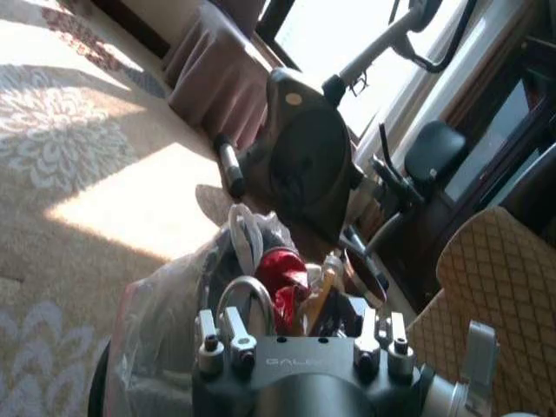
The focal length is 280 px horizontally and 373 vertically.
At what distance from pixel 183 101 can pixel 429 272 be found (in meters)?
2.510

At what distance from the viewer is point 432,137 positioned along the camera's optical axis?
213.2 centimetres

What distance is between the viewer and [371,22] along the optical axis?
2.331 metres

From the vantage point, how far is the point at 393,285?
2.819m

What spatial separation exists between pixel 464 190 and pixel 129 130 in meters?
2.900

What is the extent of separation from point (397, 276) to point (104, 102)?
9.199 feet

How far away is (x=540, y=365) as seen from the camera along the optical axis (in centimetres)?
54.5

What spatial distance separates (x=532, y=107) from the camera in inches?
100.87

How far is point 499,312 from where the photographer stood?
0.613 meters

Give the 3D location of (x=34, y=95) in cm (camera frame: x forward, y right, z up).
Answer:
(79.6, -70.3, 24.5)

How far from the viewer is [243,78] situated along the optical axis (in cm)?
153.2

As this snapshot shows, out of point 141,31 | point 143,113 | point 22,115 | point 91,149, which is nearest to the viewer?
point 22,115

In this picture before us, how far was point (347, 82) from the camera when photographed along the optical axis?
57.07 inches

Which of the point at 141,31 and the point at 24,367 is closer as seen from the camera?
the point at 24,367

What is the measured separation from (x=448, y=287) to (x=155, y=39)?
6.136 feet

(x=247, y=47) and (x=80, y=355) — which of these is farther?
(x=247, y=47)

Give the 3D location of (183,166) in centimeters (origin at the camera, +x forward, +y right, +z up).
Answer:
(115.3, -40.2, 13.8)

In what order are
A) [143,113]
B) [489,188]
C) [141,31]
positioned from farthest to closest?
[489,188], [141,31], [143,113]

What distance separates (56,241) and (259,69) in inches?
47.52

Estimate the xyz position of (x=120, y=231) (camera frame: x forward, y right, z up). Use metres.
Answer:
(0.717, -0.413, -0.039)

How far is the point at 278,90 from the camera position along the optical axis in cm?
131.9

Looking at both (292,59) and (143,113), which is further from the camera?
(292,59)

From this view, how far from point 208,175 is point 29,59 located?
648 millimetres
